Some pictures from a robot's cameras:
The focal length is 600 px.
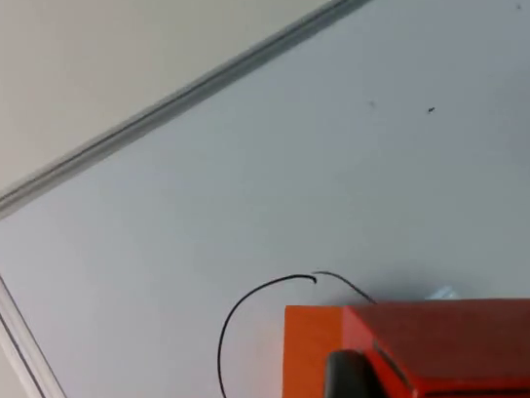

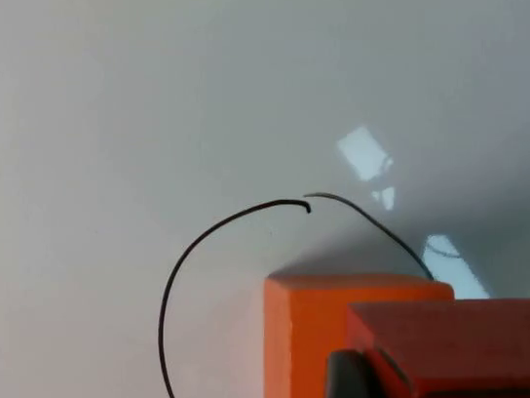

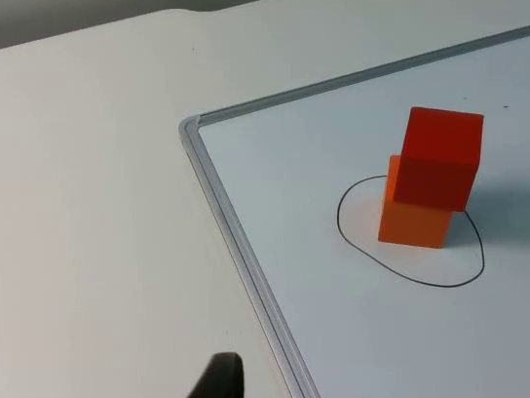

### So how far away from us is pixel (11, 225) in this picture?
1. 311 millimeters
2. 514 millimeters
2. 514 millimeters

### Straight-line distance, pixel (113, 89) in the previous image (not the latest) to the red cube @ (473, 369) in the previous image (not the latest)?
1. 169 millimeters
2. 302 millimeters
1. 169 millimeters

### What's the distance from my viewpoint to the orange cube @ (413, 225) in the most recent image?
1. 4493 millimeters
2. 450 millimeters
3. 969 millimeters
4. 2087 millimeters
2. 450 millimeters

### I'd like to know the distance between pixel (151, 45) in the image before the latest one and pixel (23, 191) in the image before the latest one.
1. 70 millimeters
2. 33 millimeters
1. 70 millimeters

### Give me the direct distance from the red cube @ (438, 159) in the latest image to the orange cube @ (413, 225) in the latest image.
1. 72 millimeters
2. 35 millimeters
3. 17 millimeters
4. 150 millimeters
1. 72 millimeters

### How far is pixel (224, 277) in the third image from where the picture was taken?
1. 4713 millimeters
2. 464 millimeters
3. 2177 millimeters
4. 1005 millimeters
2. 464 millimeters

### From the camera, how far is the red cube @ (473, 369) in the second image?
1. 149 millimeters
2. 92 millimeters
2. 92 millimeters

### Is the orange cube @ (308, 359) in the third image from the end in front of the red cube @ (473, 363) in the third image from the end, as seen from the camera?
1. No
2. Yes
1. No

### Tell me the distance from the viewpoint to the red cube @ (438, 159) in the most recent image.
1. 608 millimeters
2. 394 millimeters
2. 394 millimeters

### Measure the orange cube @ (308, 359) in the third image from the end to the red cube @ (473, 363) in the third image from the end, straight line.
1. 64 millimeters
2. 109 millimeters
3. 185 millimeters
3. 185 millimeters

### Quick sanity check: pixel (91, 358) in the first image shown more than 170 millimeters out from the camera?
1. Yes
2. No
1. Yes

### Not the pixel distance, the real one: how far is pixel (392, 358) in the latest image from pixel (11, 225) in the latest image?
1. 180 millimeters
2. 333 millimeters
2. 333 millimeters

